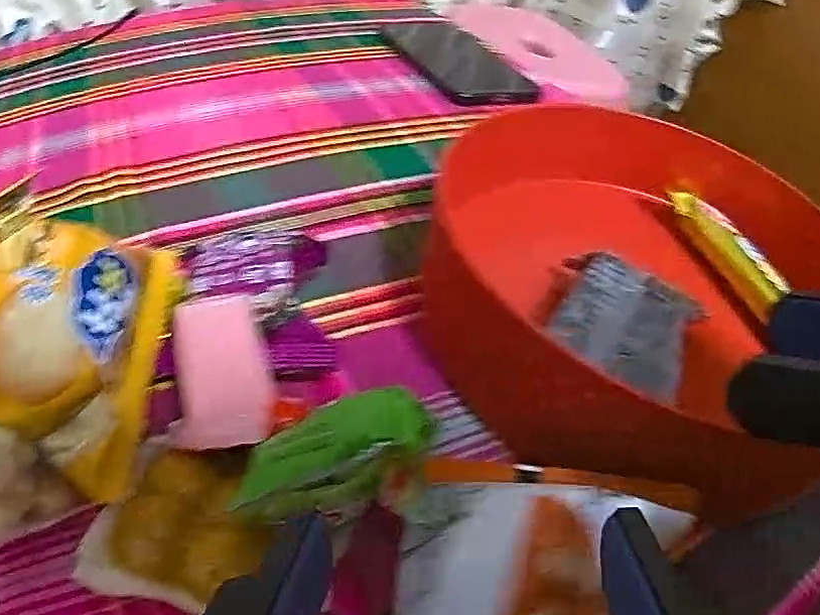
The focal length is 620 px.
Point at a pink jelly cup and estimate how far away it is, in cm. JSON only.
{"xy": [224, 374], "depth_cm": 17.2}
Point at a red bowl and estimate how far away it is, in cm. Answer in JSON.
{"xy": [566, 142], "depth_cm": 31.5}
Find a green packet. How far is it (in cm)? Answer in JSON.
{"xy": [334, 445], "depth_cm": 14.7}
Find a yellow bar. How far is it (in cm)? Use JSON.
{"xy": [727, 248], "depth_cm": 28.6}
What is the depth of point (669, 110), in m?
1.033
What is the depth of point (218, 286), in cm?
20.1
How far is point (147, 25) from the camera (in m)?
0.462
